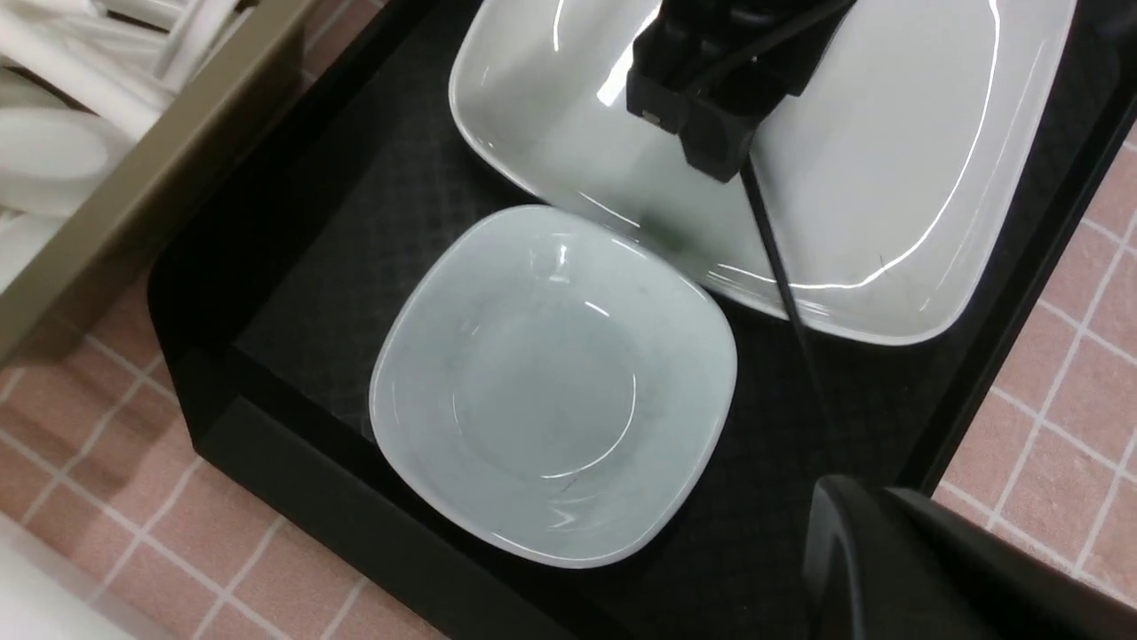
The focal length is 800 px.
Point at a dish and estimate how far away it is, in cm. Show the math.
Pixel: (551, 392)
Edges: (403, 305), (701, 473)
Size in pixels = sqrt((701 - 403)^2 + (473 - 305)^2) = 342 px
Real size ≈ 12.9 cm
Distance = focal length * real size / size in pixels = 800 * 12.9 / 342 = 30.2 cm
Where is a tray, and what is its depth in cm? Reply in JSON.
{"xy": [294, 294], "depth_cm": 33.2}
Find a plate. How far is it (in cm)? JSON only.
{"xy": [889, 204], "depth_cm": 35.6}
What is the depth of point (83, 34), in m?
0.289
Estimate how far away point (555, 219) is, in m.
0.317
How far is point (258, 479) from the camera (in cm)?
29.1
